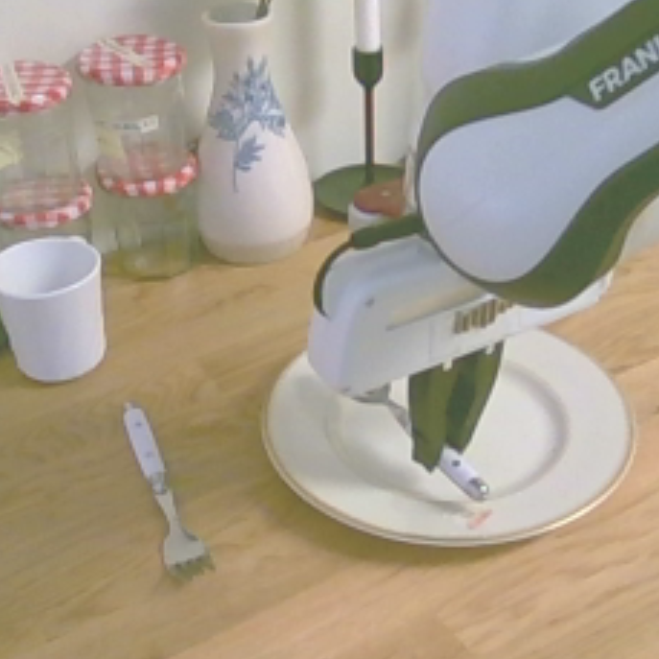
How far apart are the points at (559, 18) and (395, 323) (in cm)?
18.2
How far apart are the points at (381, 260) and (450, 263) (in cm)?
4.0
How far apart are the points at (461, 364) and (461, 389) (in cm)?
3.1
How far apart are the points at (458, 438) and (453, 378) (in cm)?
5.8
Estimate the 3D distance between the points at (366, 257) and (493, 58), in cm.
12.3
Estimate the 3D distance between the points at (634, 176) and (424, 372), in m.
0.287
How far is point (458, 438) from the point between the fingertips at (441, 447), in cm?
1.8
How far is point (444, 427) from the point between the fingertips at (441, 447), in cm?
3.5
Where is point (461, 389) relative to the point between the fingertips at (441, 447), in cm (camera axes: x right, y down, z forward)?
1.0, -3.8, -3.4
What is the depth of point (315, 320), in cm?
62.2
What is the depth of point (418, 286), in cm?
60.9
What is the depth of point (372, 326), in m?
0.608
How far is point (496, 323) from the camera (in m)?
0.664
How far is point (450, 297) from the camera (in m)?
0.633
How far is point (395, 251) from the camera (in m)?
0.604
